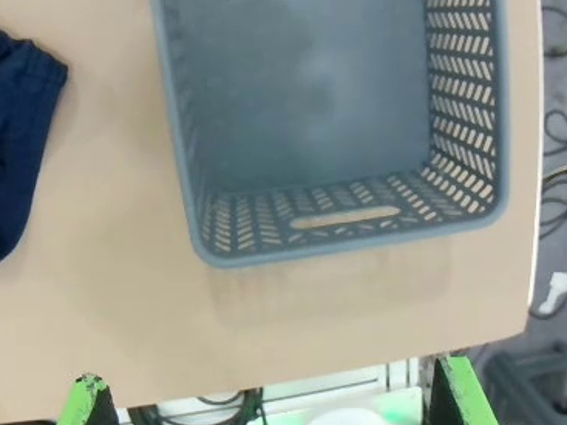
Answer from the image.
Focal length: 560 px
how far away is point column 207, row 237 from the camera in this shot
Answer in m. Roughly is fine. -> 0.37
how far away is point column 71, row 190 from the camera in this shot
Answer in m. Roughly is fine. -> 0.46
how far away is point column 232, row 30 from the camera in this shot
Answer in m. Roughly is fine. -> 0.44
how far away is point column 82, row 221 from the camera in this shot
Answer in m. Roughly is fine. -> 0.47
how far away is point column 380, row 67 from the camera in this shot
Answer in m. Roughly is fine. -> 0.46
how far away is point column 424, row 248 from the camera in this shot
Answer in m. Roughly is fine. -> 0.53
